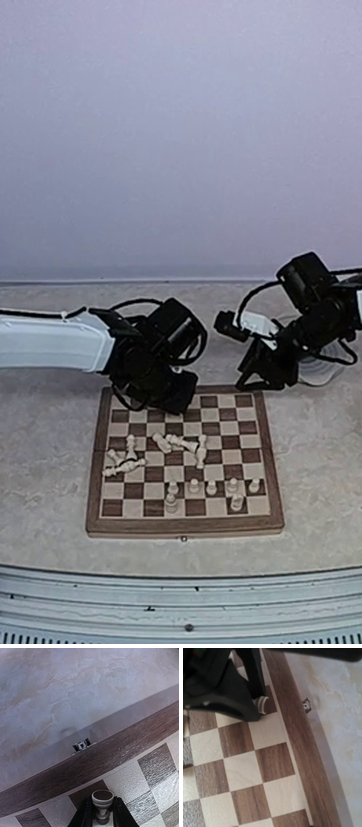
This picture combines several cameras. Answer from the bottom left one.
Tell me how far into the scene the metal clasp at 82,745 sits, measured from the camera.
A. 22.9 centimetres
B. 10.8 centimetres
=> B
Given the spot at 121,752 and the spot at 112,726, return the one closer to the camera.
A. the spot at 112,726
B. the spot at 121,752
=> B
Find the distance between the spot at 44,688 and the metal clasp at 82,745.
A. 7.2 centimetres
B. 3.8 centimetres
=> A
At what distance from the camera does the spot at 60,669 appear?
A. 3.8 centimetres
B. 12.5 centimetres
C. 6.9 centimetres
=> B
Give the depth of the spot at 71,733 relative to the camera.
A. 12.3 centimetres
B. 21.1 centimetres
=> A
